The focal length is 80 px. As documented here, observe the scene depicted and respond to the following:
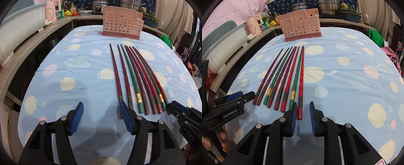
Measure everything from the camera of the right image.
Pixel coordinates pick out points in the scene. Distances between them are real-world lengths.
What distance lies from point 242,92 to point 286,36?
31.4 cm

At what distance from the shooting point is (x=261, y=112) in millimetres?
138

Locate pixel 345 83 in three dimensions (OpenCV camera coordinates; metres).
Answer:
(0.080, -0.002, 0.137)

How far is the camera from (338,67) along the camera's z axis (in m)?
0.166

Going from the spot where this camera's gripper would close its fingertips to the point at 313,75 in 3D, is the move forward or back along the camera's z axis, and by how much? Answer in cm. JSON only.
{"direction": "forward", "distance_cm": 3.8}

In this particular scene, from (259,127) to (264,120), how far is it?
7.7 centimetres

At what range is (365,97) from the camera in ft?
0.357

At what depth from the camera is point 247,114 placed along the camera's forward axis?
0.140 meters

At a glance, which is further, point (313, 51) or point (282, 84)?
point (313, 51)

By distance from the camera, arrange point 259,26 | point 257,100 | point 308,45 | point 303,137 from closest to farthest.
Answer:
point 303,137 → point 257,100 → point 308,45 → point 259,26

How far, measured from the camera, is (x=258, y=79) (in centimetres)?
20.6

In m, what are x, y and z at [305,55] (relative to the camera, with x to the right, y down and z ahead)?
(0.005, -0.091, 0.225)

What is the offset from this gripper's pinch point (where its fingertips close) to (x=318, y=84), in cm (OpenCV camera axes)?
(2.8, -3.8, 2.2)

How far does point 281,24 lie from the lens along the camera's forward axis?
277 millimetres

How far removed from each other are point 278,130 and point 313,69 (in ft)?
0.492

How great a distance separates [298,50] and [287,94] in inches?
6.81

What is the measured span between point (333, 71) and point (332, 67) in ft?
0.050

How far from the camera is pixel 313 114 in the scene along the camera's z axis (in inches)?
3.49

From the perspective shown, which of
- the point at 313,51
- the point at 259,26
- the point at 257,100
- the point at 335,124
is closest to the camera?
the point at 335,124

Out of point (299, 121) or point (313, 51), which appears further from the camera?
point (313, 51)

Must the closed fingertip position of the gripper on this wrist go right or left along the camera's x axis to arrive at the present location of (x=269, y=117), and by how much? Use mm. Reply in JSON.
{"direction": "left", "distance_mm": 66}

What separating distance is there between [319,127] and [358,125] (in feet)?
0.242

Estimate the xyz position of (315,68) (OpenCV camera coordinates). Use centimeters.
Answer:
(2.9, -4.0, 18.0)

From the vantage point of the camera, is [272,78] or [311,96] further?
[272,78]

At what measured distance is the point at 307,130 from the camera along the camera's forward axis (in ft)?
0.340

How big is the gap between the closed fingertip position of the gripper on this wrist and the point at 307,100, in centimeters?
1.3

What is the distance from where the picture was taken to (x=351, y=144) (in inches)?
1.60
